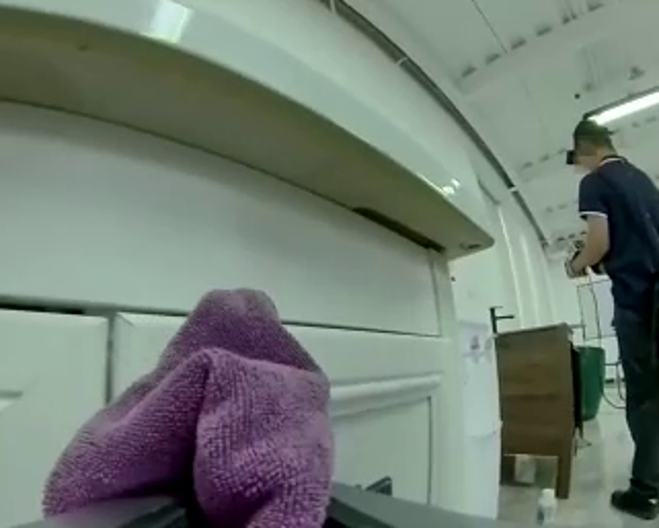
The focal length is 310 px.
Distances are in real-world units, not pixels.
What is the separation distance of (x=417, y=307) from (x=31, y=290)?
0.914ft

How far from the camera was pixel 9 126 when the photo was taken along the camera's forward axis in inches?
3.37

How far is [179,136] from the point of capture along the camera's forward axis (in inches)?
5.78

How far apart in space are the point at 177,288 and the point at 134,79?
0.095 m

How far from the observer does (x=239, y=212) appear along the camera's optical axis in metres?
0.163

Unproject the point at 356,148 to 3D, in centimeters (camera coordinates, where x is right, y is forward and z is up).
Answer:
(1.7, 18.9, 6.8)

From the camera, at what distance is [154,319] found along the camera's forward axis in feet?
0.349

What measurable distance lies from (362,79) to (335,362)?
1836mm

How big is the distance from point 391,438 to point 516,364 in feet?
4.739

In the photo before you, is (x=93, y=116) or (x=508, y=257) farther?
(x=508, y=257)

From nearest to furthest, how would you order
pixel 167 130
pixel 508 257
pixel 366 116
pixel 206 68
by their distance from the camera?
pixel 206 68 → pixel 167 130 → pixel 366 116 → pixel 508 257

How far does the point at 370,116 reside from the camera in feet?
0.686

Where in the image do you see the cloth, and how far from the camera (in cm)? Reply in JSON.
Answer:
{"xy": [224, 467], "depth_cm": 5.6}

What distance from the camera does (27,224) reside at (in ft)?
0.273

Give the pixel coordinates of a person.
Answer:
(627, 321)

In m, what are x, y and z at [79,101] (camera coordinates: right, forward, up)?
(-0.105, 0.107, 0.080)

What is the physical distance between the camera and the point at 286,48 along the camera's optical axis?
1226 mm

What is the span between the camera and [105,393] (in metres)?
0.085

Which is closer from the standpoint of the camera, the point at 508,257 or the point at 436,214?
the point at 436,214
